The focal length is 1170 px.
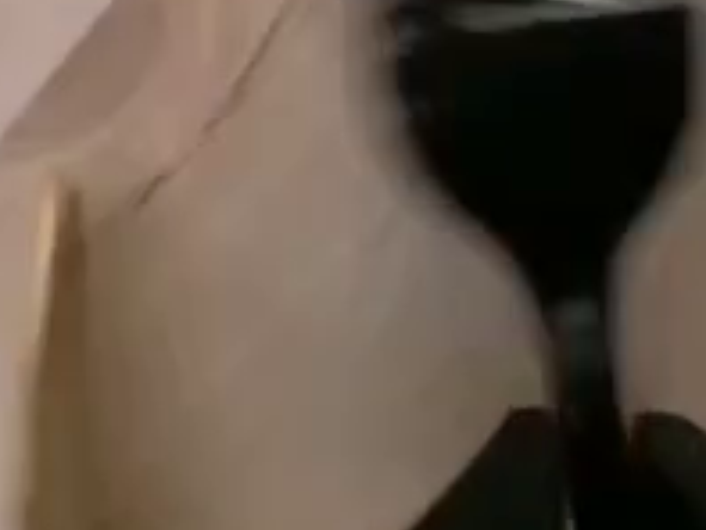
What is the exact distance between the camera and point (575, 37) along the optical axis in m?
0.087

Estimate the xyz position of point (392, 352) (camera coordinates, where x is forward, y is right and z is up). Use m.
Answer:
(0.106, 0.004, -0.008)

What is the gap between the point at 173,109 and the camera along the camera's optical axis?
10.8 centimetres

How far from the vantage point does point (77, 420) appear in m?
0.111

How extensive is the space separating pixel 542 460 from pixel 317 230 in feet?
0.097

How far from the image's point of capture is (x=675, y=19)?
8.8 cm

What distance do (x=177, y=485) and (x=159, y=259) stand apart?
21 mm

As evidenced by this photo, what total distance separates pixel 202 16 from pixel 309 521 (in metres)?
0.047

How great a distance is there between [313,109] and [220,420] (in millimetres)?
30

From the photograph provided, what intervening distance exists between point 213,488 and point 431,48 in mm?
46

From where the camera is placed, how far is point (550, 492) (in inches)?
3.35

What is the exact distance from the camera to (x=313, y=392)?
0.352ft

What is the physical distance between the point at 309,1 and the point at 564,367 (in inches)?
1.54

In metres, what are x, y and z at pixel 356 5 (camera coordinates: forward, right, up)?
(0.102, 0.001, 0.023)

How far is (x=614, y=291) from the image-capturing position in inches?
3.66

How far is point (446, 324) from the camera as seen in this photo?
105mm

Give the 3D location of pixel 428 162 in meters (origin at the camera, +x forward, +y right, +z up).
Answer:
(0.090, 0.006, 0.008)

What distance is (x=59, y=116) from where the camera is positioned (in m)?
0.110
